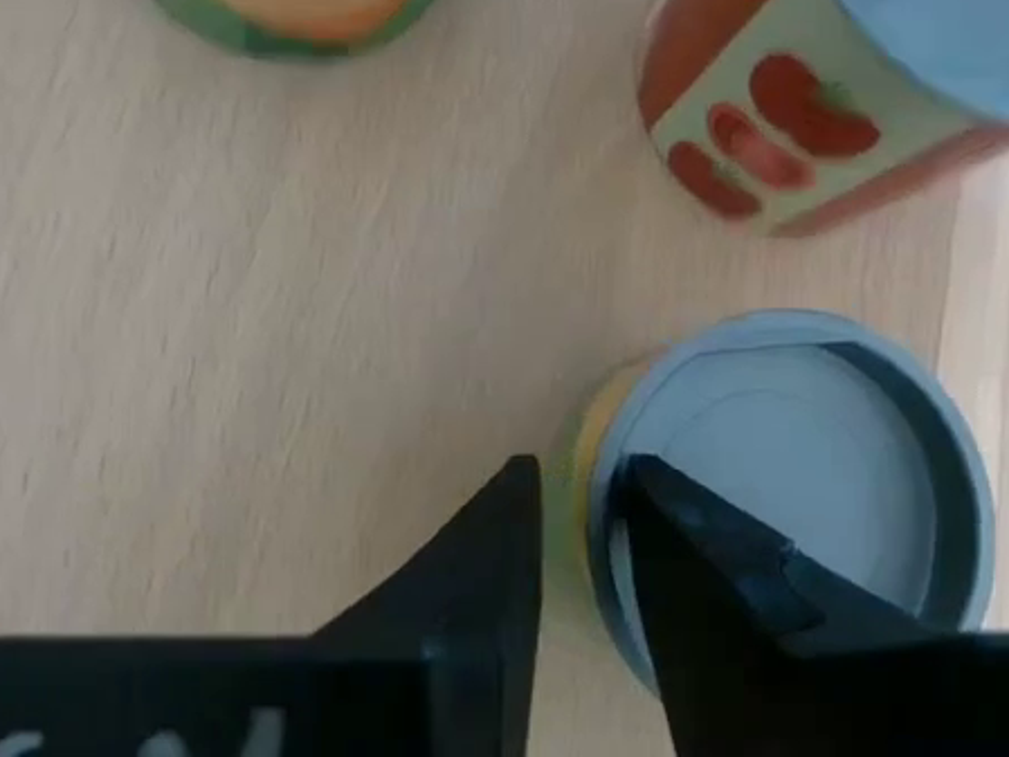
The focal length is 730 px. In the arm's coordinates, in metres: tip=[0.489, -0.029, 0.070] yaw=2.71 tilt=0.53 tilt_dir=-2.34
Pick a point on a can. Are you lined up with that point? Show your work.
Can: pixel (855, 68)
Where the gripper would land: (586, 479)
Error right in the image ≈ 0.029 m
Error up in the image ≈ 0.055 m
Image right, in the arm's axes = (cos(yaw), sin(yaw)) = (cos(2.71), sin(2.71)) = (-0.908, 0.418)
Image up, in the arm's axes = (-sin(yaw), cos(yaw)) = (-0.418, -0.908)
Move = error right * image right + error up * image up = 0.029 * (-0.908, 0.418) + 0.055 * (-0.418, -0.908) = (-0.049, -0.038) m
Target = tip + move = (0.489, -0.029) + (-0.049, -0.038) = (0.440, -0.067) m
Length of the move = sqrt((-0.049)^2 + (-0.038)^2) = 0.062 m
Lined up (within 0.02 m)? 0.062 >= 0.02, so no
